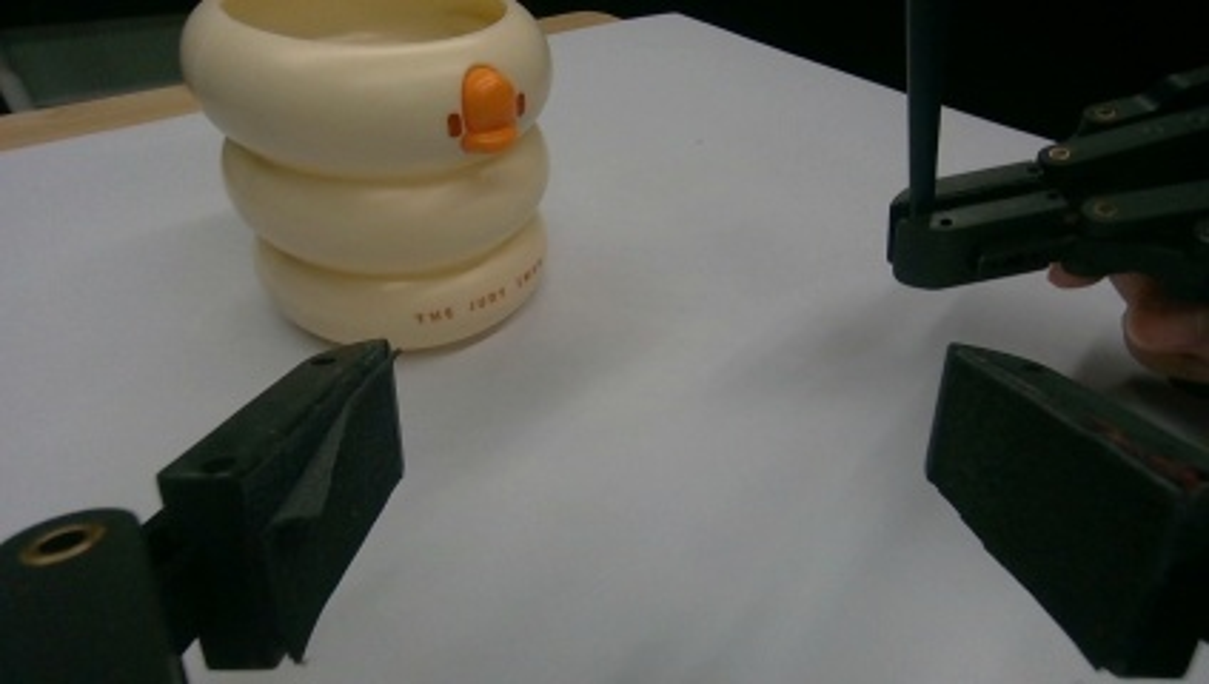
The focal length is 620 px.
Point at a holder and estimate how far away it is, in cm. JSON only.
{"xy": [386, 172], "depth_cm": 16.2}
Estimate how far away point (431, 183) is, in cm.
16.9
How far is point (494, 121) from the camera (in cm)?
16.1
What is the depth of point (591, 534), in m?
0.168
